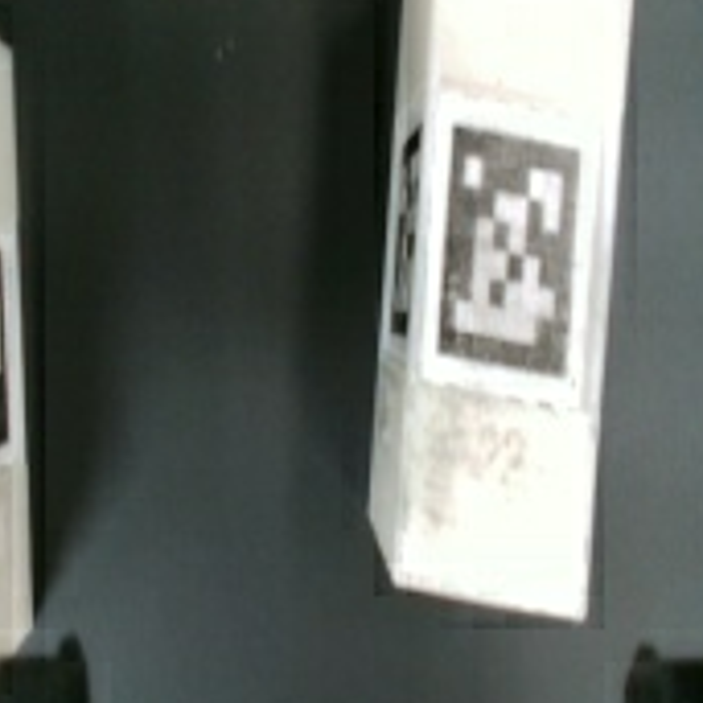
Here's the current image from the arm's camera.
From where the picture was taken, pixel [552, 343] is about 100mm away.
Comparing pixel [507, 425] with pixel [277, 133], the object at greater depth is pixel [277, 133].
Pixel [47, 170] lies at roughly 122mm from the camera.
As the crow flies, pixel [396, 347] to pixel [569, 400] is 27mm.
Pixel [396, 347] sits 110mm from the camera.
